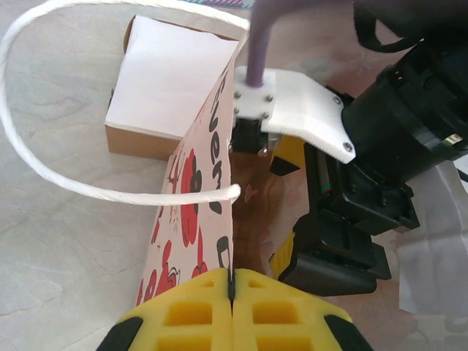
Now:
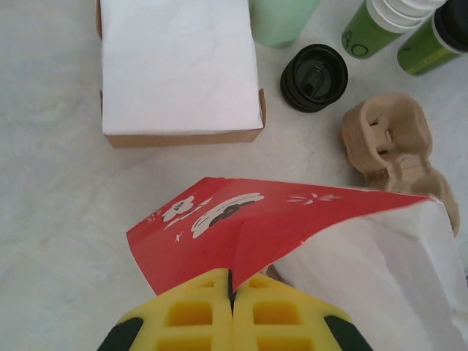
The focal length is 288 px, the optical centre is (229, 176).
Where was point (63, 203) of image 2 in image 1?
[37, 196]
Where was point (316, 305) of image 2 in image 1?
on the gripper
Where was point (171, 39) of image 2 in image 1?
[190, 62]
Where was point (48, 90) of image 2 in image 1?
[59, 88]
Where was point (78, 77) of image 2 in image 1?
[92, 84]
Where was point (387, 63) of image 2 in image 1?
hidden
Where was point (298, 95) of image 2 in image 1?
hidden
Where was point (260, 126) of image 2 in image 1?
hidden
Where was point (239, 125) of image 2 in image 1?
hidden
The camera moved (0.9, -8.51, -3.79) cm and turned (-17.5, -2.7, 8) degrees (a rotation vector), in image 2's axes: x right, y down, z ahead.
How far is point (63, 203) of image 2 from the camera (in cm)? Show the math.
Match in image 1: (37, 196)
Lens distortion: small
With the camera's turn undone = (37, 196) rotated by (17.5, 2.7, -8) degrees = (52, 133)
Parallax in y = 133 − 203 = -70 px
Pixels from centre = 133 − 176 = -43 px
Depth = (focal length × move down − pixels from centre × move ahead) / parallax = (288 × (-8.51) − (-43) × (-3.79)) / (-70) = (-2450.88 − 162.97) / (-70) = -2613.85 / (-70) = 37.3 cm
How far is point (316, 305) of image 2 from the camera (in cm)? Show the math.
Match in image 1: it moves with the camera, so can't triangulate
Depth by eye ≈ 6.6 cm
